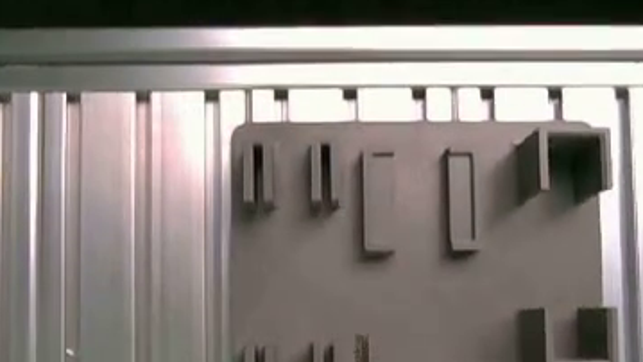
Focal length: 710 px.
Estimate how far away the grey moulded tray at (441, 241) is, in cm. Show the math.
Physical size ≈ 20.1 cm
Edges: (232, 321), (613, 310)
Size in the image = sqrt((613 - 232)^2 + (321 - 310)^2) = 381 px
Depth = focal length * physical size / size in the image = 710 * 20.1 / 381 = 37.5 cm
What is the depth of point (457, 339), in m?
0.394
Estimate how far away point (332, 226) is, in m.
0.397
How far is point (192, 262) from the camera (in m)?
0.399
